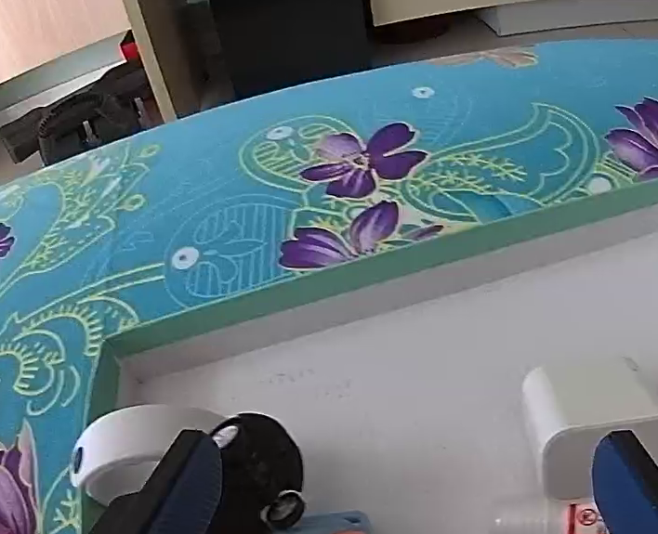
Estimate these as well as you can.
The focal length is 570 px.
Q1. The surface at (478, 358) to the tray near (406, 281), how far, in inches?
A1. roughly 1.6 inches

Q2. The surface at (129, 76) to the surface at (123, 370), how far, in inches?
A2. roughly 43.9 inches

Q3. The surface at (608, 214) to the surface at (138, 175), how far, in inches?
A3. roughly 10.4 inches

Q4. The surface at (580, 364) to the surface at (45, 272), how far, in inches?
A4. roughly 10.9 inches

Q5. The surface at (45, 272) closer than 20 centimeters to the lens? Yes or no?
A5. no

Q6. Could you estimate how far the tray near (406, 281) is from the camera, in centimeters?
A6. Roughly 22.4 centimeters.

